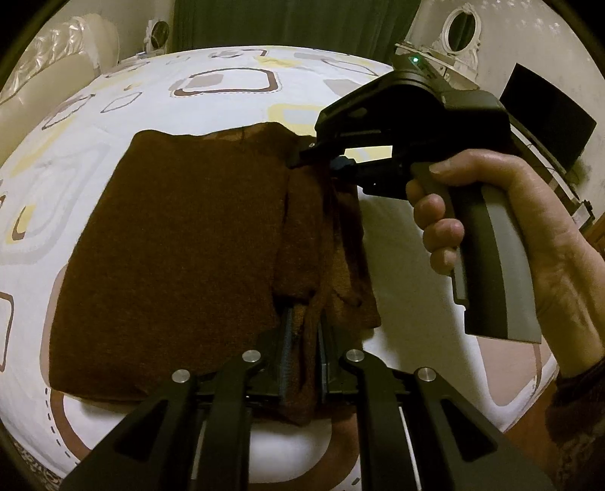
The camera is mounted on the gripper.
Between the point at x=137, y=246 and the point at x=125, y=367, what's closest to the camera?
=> The point at x=125, y=367.
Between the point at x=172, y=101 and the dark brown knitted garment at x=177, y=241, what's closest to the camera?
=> The dark brown knitted garment at x=177, y=241.
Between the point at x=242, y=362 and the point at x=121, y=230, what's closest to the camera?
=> The point at x=242, y=362.
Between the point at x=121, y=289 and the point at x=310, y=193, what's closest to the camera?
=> The point at x=121, y=289.
